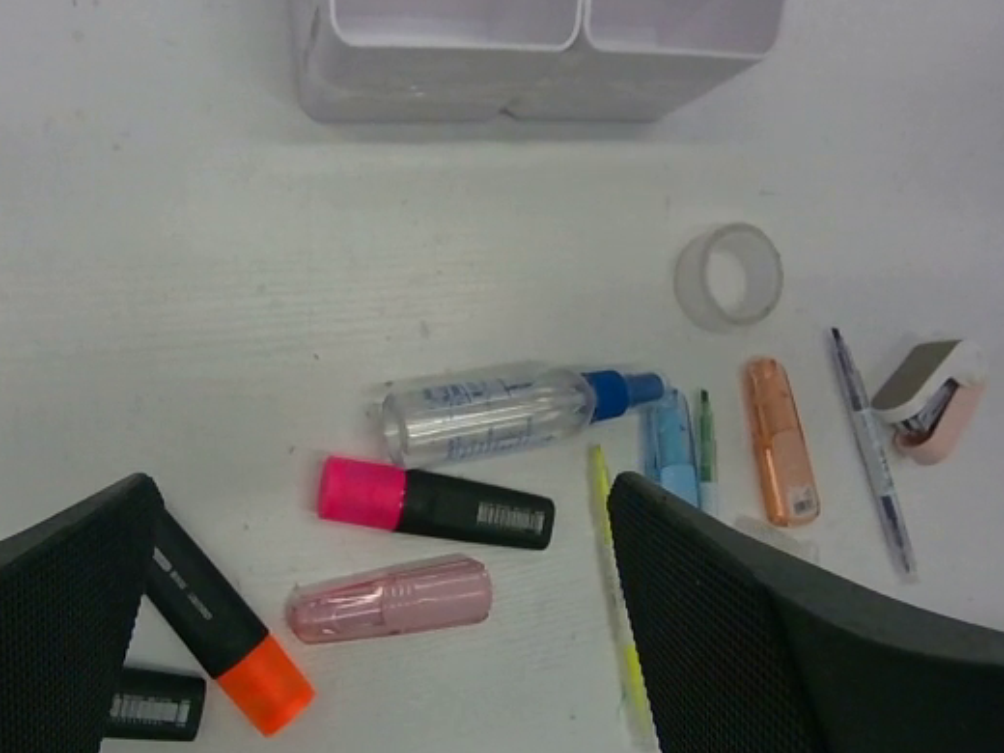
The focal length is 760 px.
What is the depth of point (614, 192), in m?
0.364
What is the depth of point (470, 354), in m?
0.338
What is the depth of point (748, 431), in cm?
38.0
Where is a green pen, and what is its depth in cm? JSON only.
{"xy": [707, 445], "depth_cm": 36.8}
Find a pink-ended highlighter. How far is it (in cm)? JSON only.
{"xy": [433, 502], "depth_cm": 31.3}
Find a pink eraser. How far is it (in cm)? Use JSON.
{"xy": [389, 601], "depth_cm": 30.9}
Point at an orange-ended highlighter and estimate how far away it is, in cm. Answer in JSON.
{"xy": [221, 636], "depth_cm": 28.6}
